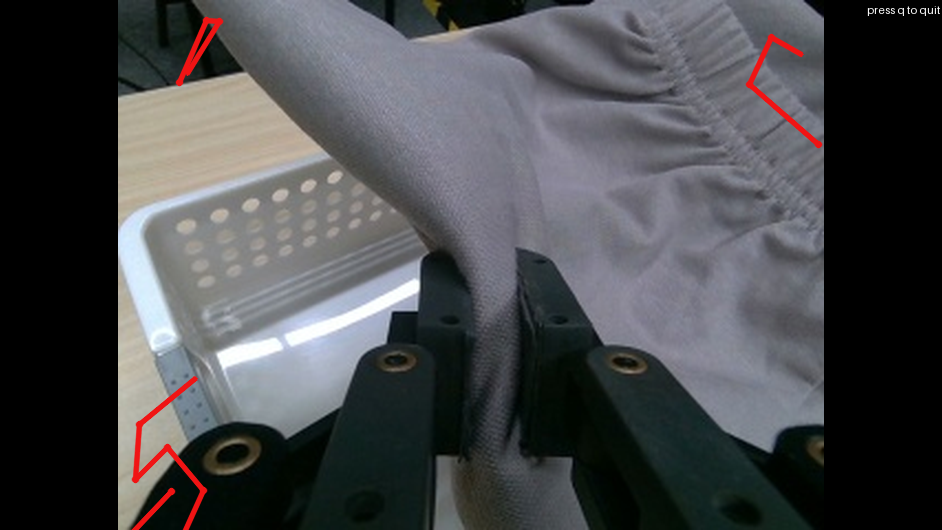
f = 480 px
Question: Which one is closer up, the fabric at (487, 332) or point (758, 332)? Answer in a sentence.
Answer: The fabric at (487, 332) is nearer the lens.

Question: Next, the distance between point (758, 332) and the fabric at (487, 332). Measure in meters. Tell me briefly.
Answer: Best guess: 0.141 metres.

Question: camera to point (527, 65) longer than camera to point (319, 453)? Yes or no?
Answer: yes

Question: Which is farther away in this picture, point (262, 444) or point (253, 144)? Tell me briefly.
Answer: point (253, 144)

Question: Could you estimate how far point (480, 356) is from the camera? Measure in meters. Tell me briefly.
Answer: Roughly 0.091 metres.

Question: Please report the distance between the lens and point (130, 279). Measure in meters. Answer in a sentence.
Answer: It's 0.176 metres away.

